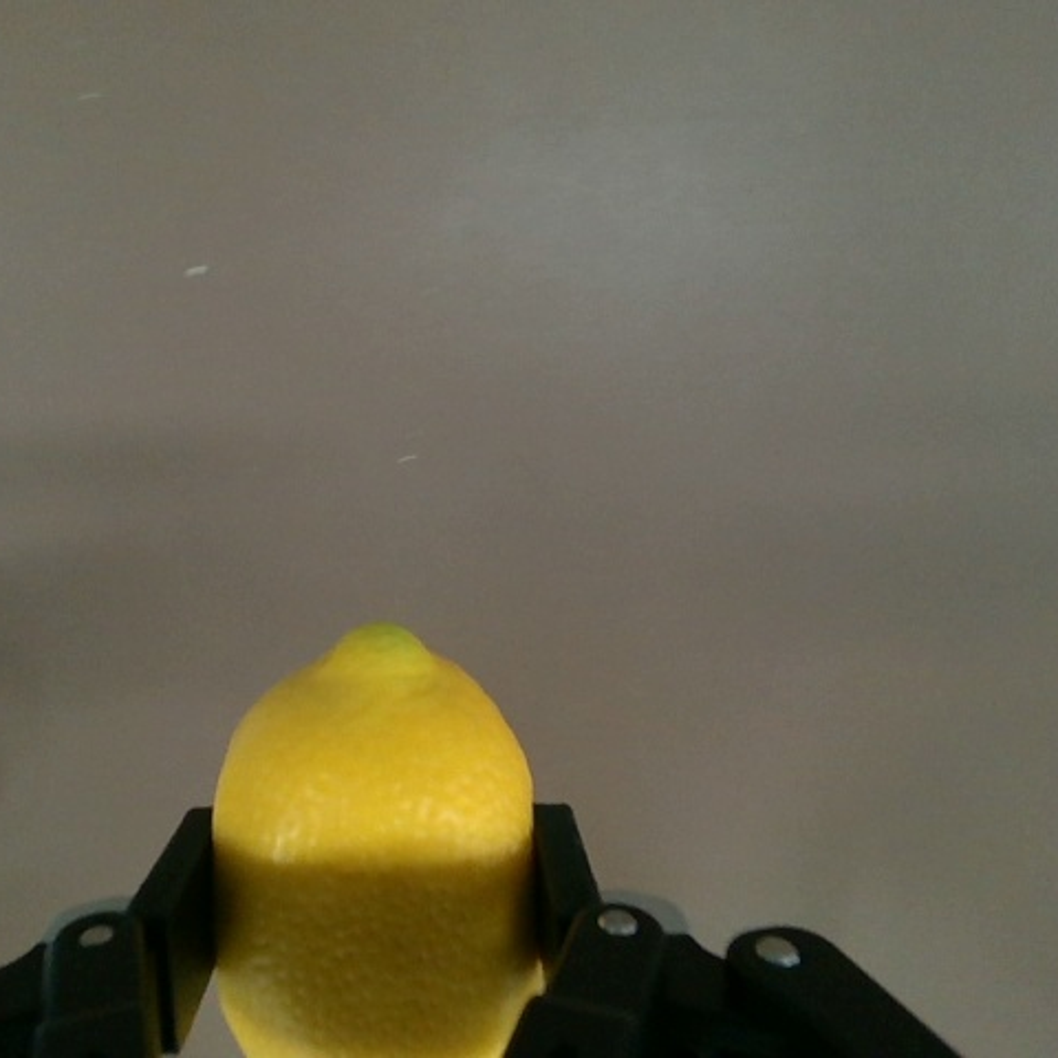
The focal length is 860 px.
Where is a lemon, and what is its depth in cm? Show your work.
Location: (373, 794)
Opposite edges: (214, 844), (529, 838)
Size in pixels = √((529 − 214)² + (844 − 838)²) = 315 px
Physical size ≈ 5.3 cm
Distance = focal length × physical size / size in pixels = 860 × 5.3 / 315 = 14.5 cm
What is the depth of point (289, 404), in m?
0.497
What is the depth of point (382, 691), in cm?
14.9
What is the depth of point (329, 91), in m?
0.455
